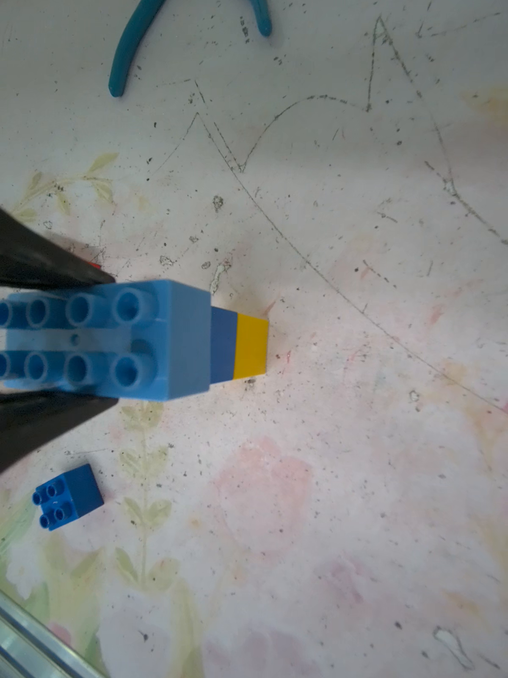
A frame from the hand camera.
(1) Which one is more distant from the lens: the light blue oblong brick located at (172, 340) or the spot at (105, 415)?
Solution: The spot at (105, 415).
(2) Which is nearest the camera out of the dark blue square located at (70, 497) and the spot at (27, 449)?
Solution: The spot at (27, 449).
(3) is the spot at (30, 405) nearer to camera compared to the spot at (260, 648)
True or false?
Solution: True.
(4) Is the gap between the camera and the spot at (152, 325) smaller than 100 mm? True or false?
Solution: True.
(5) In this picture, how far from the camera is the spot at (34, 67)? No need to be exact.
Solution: Roughly 258 mm.
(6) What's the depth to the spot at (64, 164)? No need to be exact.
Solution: Roughly 238 mm.
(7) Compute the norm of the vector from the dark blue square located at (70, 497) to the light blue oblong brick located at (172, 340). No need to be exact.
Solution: Roughly 189 mm.
